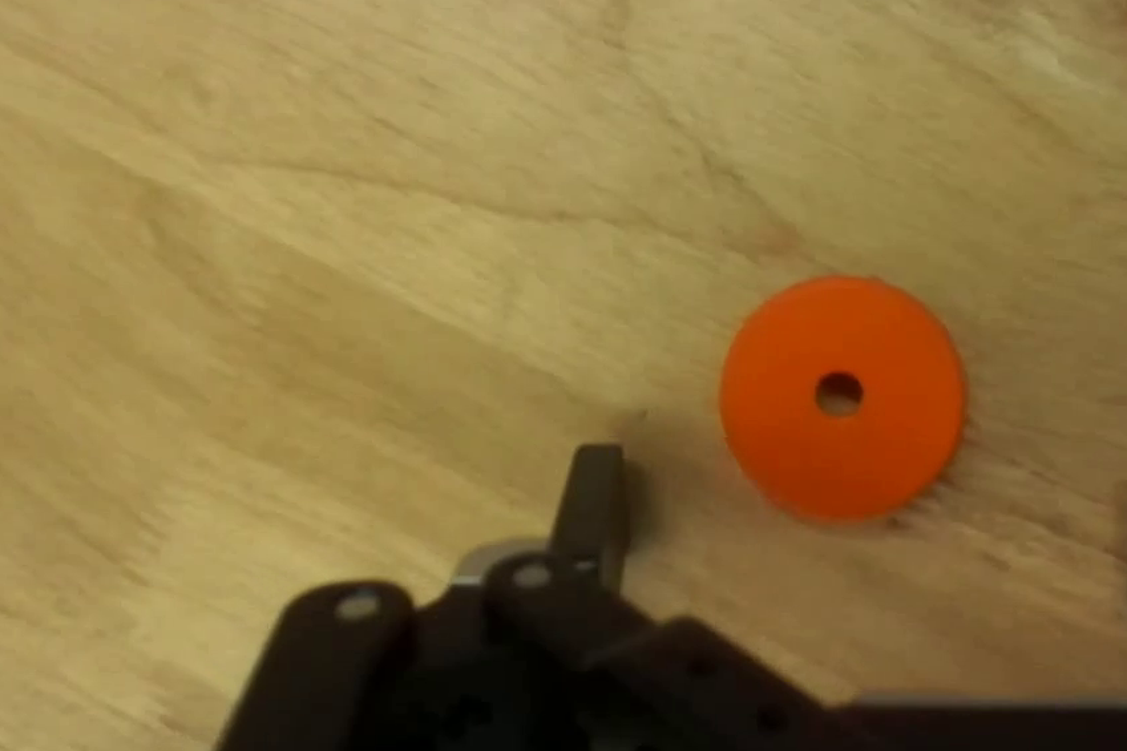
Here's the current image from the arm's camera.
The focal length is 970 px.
Q: From the camera's view, to reach the orange disc at 844,378, which way must the wooden board at 348,168 travel horizontally?
A. right
B. left
A: A.
Q: Do you think the orange disc at 844,378 is too wide for the gripper fingers if they open to 50 millimetres?
A. Yes
B. No
A: B.
Q: The orange disc at 844,378 stays where it is. Does the wooden board at 348,168 need to move up or down in the image to get there?
A. down
B. up
A: A.
